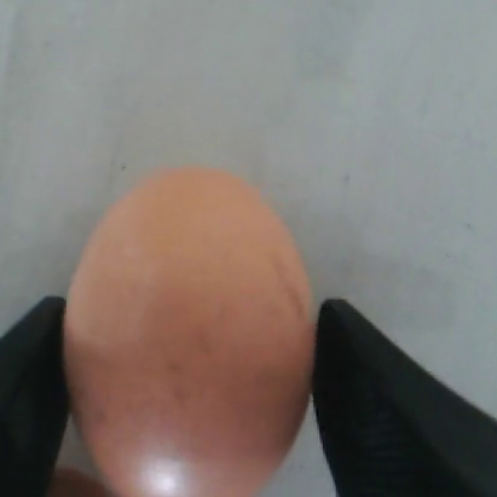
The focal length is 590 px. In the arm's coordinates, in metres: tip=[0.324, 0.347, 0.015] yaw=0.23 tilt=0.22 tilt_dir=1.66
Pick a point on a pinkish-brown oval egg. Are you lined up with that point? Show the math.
Pinkish-brown oval egg: pixel (188, 317)
Going straight down, the gripper lands at: (197, 341)
Offset right in the picture ~ -0.003 m
Offset up in the picture ~ 0.014 m
Picture right, in the arm's axes = (cos(yaw), sin(yaw)) = (cos(0.23), sin(0.23)) = (0.974, 0.228)
Picture up, in the arm's axes = (-sin(yaw), cos(yaw)) = (-0.228, 0.974)
Move = offset right * picture right + offset up * picture up = -0.003 * (0.974, 0.228) + 0.014 * (-0.228, 0.974) = (-0.006, 0.013) m
New position = tip + move = (0.324, 0.347) + (-0.006, 0.013) = (0.318, 0.360) m
Distance to move = sqrt((-0.006)**2 + 0.013**2) = 0.014 m
Lined up (within 0.02 m)? 0.014 < 0.02, so yes
